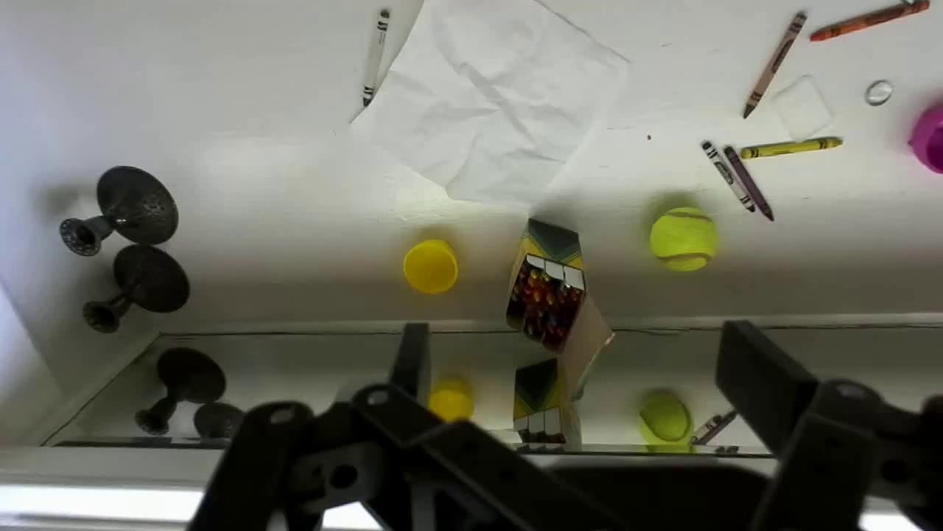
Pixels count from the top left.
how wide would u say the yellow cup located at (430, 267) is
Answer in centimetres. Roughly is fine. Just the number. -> 6
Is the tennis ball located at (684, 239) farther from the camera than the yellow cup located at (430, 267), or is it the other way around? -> yellow cup
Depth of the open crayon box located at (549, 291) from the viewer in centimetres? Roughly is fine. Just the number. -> 50
